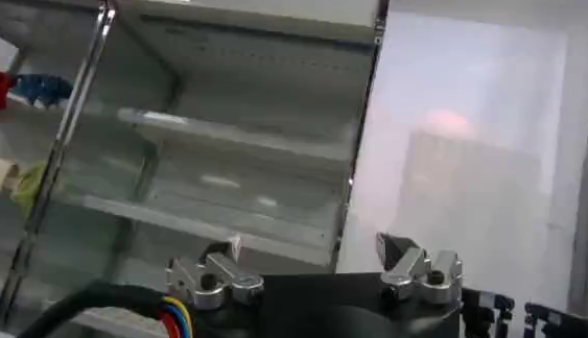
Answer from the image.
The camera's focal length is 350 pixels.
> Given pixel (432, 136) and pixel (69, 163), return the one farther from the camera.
pixel (432, 136)
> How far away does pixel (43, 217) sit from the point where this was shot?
1131 mm
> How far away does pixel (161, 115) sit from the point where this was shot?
1327 mm
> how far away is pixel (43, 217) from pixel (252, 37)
920 mm
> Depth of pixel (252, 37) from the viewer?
1237 mm
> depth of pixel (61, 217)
1196 mm
